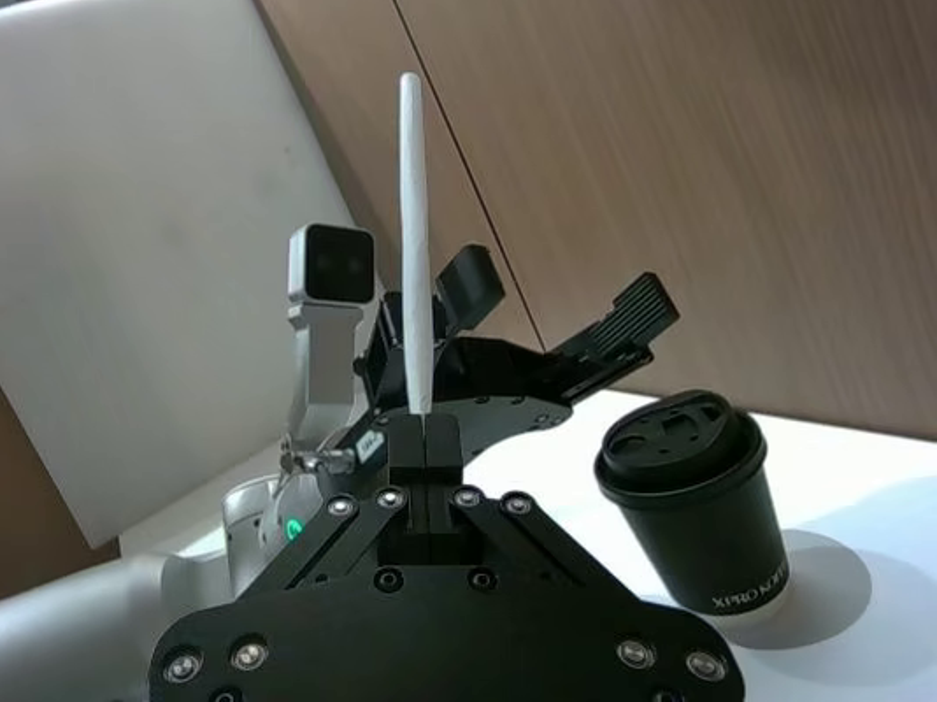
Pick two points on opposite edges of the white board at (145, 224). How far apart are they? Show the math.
Physical span ≈ 66.6 cm
Edge pixels: (26, 4), (265, 444)
Span in the image = √((265 − 26)² + (444 − 4)²) = 501 px
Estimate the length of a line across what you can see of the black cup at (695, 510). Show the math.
Physical span ≈ 7.2 cm
Edge pixels: (639, 539), (764, 477)
Span in the image = √((764 − 639)² + (539 − 477)²) = 140 px
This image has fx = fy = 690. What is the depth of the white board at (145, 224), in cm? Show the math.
Depth = focal length × physical span / span in the image = 690 × 66.6 / 501 = 91.7 cm
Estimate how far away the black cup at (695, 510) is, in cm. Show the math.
Depth = focal length × physical span / span in the image = 690 × 7.2 / 140 = 35.5 cm
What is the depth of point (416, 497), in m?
0.15
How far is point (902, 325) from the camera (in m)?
0.42
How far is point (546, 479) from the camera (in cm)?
59.0
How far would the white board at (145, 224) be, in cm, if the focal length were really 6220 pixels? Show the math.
Depth = focal length × physical span / span in the image = 6220 × 66.6 / 501 = 826.9 cm
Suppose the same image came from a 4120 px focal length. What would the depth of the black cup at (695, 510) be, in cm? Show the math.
Depth = focal length × physical span / span in the image = 4120 × 7.2 / 140 = 211.9 cm
